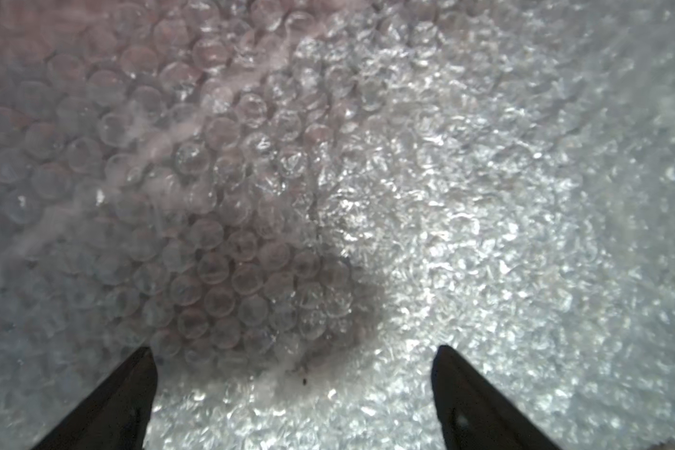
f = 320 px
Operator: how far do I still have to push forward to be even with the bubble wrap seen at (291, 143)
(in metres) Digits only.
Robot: 0.034
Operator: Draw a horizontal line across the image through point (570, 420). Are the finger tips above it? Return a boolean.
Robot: True
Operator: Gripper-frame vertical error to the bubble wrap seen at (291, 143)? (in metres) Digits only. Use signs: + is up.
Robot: 0.052
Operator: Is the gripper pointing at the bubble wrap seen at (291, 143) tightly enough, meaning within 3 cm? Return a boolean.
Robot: False
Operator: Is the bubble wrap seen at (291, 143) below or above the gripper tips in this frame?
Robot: Above
